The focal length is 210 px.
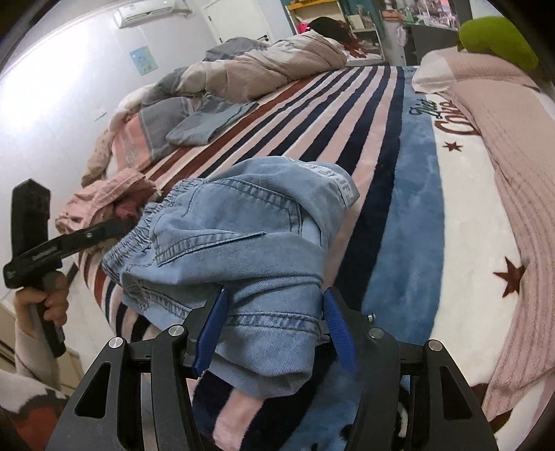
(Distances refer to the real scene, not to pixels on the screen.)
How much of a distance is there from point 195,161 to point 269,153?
221 mm

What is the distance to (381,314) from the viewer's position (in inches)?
5.93

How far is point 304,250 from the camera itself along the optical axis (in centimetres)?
12.6

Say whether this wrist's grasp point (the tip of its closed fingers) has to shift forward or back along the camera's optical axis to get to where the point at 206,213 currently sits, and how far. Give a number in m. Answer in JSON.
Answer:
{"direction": "forward", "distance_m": 0.023}

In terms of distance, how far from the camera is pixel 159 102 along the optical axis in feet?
2.006

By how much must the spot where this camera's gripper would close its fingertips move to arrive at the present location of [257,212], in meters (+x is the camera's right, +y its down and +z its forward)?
(-0.011, -0.053, 0.018)

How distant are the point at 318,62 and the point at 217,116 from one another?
23.71 inches

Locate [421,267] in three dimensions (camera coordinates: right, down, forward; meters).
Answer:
(0.136, 0.028, 0.158)

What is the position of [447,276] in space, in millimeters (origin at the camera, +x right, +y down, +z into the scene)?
(158, 36, 141)

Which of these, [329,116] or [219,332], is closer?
[219,332]

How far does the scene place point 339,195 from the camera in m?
0.168

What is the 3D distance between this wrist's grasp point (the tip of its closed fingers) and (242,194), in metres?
0.073

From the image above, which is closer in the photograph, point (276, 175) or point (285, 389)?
point (285, 389)

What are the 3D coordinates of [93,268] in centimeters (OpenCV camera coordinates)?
(-42.4, 7.7, 37.2)

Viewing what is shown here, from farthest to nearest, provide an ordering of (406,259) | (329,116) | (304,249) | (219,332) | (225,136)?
1. (225,136)
2. (329,116)
3. (406,259)
4. (304,249)
5. (219,332)

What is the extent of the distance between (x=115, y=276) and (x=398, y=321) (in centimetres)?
28.7

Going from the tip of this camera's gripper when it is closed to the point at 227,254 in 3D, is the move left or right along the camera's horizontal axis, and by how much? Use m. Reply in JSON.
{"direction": "left", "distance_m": 0.027}

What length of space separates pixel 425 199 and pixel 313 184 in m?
0.159

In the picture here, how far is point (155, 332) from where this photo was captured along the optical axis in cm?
20.5

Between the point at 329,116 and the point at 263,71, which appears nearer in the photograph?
the point at 329,116

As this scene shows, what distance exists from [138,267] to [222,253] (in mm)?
95

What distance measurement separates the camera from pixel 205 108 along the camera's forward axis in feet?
2.252

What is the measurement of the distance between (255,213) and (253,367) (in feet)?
0.326

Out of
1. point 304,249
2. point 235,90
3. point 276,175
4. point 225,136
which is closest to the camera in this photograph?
point 304,249

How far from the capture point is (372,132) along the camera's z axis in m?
0.330

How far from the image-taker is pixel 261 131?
0.487 meters

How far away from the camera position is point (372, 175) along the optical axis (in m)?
0.257
